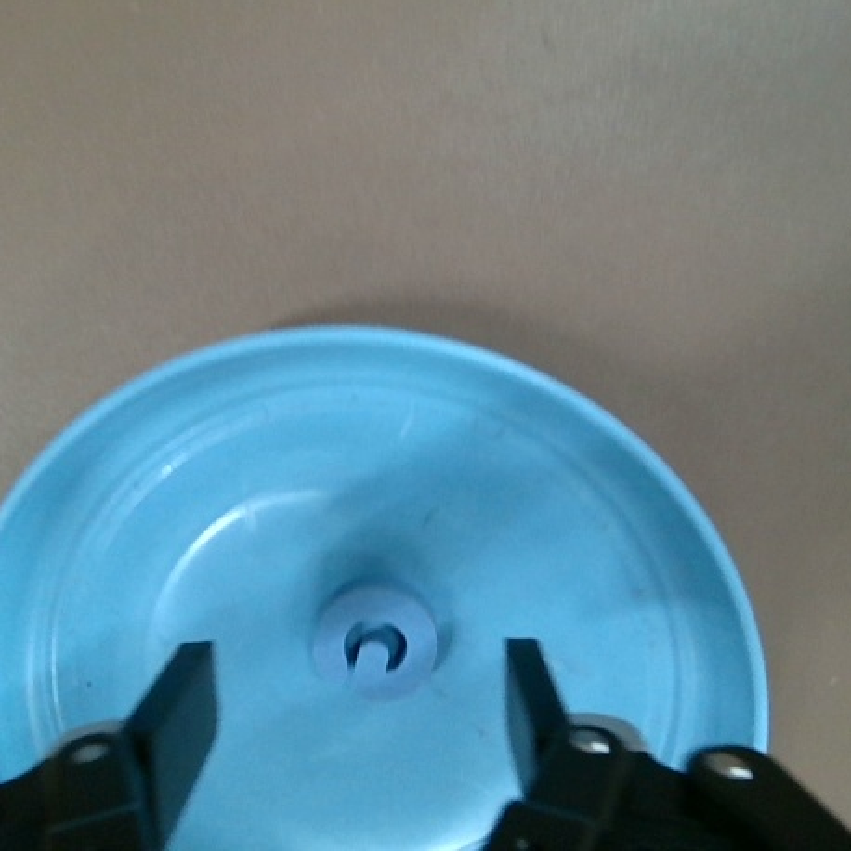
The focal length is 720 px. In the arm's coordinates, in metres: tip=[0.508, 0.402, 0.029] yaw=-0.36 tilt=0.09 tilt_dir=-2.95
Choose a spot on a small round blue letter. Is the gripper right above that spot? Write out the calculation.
Small round blue letter: at (374, 643)
Where the gripper would land: (369, 624)
Offset right in the picture ~ 0.001 m
Offset up in the picture ~ -0.005 m
Picture right, in the arm's axes = (cos(yaw), sin(yaw)) = (cos(-0.36), sin(-0.36)) = (0.936, -0.352)
Picture up, in the arm's axes = (-sin(yaw), cos(yaw)) = (0.352, 0.936)
Move = offset right * picture right + offset up * picture up = 0.001 * (0.936, -0.352) + (-0.005) * (0.352, 0.936) = (-0.001, -0.005) m
Target = tip + move = (0.508, 0.402) + (-0.001, -0.005) = (0.507, 0.397) m
Length of the move = sqrt((-0.001)**2 + (-0.005)**2) = 0.005 m
Lined up (within 0.02 m)? 0.005 < 0.02, so yes
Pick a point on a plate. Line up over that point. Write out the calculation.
Plate: at (142, 517)
Where the gripper would land: (369, 624)
Offset right in the picture ~ -0.058 m
Offset up in the picture ~ 0.028 m
Picture right, in the arm's axes = (cos(yaw), sin(yaw)) = (cos(-0.36), sin(-0.36)) = (0.936, -0.352)
Picture up, in the arm's axes = (-sin(yaw), cos(yaw)) = (0.352, 0.936)
Move = offset right * picture right + offset up * picture up = -0.058 * (0.936, -0.352) + 0.028 * (0.352, 0.936) = (-0.044, 0.047) m
Target = tip + move = (0.508, 0.402) + (-0.044, 0.047) = (0.464, 0.449) m
Length of the move = sqrt((-0.044)**2 + 0.047**2) = 0.064 m
Lined up before moving (within 0.02 m)? 0.064 >= 0.02, so no
